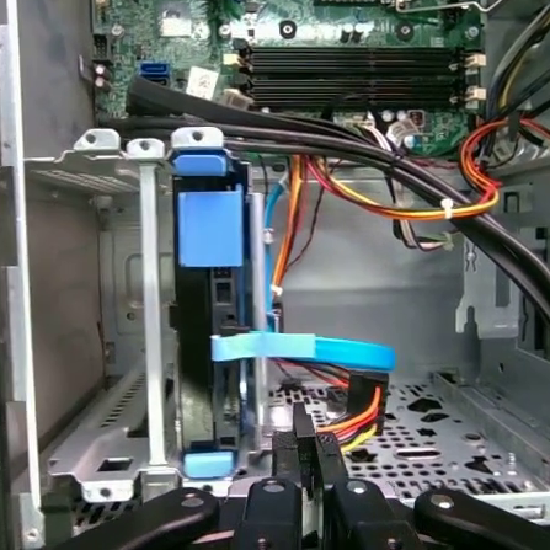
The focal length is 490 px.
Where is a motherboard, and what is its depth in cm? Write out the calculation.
Location: (294, 36)
Edges: (94, 56), (462, 56)
Apparent size = 462 − 94 = 368 px
Physical size ≈ 22.6 cm
Distance from the camera = focal length × physical size ÷ apparent size = 490 × 22.6 ÷ 368 = 30.1 cm
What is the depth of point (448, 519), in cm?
10.1
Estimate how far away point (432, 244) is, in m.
0.293
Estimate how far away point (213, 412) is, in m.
0.177
